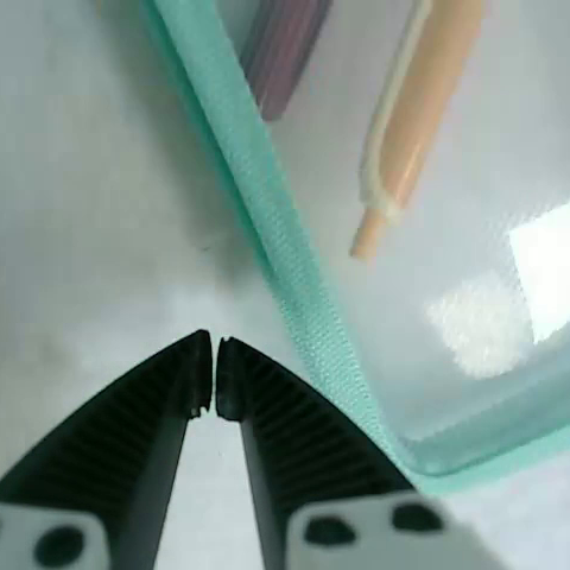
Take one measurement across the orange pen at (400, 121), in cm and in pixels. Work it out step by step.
True size ≈ 1.9 cm
Edge pixels: (376, 112), (435, 134)
Size in the image = √((435 − 376)² + (134 − 112)²) = 63 px
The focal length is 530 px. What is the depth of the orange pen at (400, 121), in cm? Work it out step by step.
Distance = focal length × true size ÷ size in the image = 530 × 1.9 ÷ 63 = 16.0 cm
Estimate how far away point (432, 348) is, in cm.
17.2
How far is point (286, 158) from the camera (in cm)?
15.4
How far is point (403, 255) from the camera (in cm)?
16.4
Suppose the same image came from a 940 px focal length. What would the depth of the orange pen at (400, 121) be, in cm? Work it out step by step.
Distance = focal length × true size ÷ size in the image = 940 × 1.9 ÷ 63 = 28.3 cm
